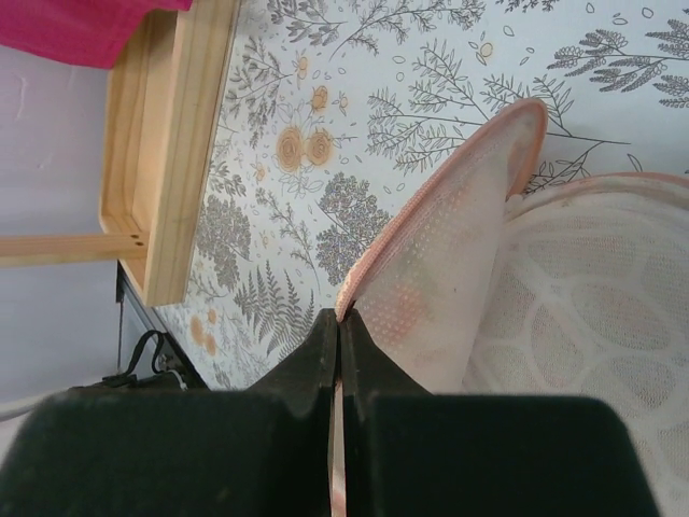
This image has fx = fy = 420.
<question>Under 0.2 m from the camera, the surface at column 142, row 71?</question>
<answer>no</answer>
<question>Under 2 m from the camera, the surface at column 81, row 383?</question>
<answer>yes</answer>
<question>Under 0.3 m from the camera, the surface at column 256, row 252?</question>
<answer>no</answer>
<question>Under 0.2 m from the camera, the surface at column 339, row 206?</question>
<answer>no</answer>
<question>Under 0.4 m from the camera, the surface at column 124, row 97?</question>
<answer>no</answer>
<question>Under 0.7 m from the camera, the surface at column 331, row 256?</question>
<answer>yes</answer>
